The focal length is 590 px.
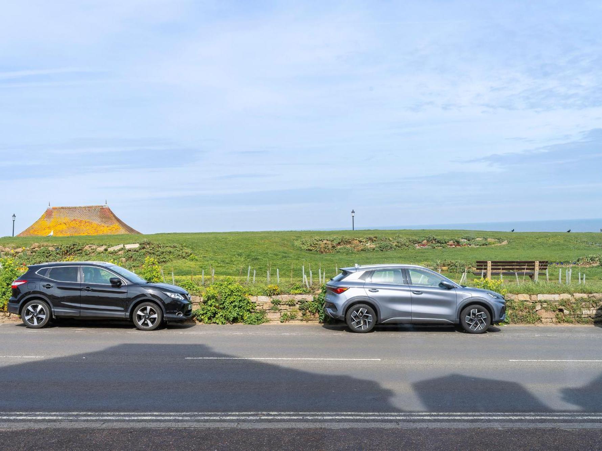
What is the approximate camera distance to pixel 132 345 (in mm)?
12144

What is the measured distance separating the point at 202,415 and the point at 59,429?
5.22 ft

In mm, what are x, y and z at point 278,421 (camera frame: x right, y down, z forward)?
(-262, 2263, 6747)

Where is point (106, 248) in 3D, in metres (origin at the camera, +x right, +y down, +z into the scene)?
(-13.84, 1.67, 41.52)

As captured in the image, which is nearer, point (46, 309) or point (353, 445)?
point (353, 445)

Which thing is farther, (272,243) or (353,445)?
(272,243)

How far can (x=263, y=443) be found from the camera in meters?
6.00

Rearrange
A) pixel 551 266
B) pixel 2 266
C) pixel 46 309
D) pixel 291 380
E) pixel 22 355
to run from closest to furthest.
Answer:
pixel 291 380
pixel 22 355
pixel 46 309
pixel 2 266
pixel 551 266

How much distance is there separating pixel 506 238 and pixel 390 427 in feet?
166

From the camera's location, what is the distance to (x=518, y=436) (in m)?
6.27

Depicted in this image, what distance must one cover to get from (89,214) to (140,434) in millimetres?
55823

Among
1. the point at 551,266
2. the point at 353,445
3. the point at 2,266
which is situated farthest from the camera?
the point at 551,266

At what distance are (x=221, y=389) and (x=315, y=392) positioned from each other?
134cm

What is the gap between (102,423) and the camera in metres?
6.66

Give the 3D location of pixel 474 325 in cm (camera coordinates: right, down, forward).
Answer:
(410, 238, 1394)

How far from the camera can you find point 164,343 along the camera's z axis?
12.5m

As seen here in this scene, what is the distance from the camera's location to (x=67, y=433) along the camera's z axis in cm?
633

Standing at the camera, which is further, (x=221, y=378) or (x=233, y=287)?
(x=233, y=287)

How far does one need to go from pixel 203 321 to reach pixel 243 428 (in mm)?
9716

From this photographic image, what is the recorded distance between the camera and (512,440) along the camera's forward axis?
20.1ft

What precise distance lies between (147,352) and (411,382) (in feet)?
17.2

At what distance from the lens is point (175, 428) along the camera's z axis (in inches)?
256

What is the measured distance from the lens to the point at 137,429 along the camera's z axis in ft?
21.2
